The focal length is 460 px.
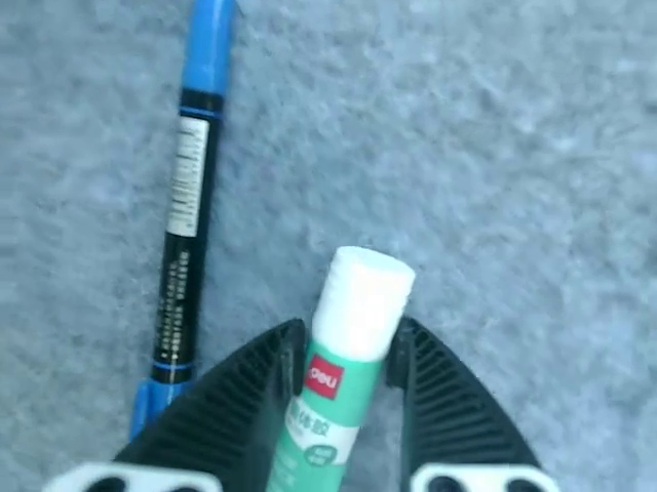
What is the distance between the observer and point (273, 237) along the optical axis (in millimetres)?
123

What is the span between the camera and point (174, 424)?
8.6cm

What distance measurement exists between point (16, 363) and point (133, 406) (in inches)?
1.55

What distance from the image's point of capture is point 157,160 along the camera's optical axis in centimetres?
12.5

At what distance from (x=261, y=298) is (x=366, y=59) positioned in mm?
67

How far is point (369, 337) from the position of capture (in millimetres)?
108

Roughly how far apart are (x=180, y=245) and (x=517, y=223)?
0.276 feet

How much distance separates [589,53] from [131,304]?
13.4 cm

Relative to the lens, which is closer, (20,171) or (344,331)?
(344,331)

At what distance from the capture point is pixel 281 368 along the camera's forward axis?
10.6 cm

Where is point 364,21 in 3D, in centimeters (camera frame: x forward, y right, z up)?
(11.0, 0.6, 5.4)

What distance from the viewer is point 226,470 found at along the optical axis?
0.08 m

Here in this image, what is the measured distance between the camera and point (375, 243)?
120 mm

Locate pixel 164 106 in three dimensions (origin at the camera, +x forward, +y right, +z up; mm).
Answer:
(122, -46, 37)

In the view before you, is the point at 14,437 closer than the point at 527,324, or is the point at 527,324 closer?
the point at 527,324

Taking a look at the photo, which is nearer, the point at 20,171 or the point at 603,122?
the point at 603,122

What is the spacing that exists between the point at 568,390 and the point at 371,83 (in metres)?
0.09

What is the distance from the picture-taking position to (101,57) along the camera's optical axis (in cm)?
12.2

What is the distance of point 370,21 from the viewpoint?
0.362 ft

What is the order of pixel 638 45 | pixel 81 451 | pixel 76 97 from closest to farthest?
1. pixel 638 45
2. pixel 76 97
3. pixel 81 451

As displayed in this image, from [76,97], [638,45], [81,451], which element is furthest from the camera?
[81,451]

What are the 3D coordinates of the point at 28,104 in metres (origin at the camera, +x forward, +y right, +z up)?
(0.127, -0.086, 0.039)

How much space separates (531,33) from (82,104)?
0.12 meters
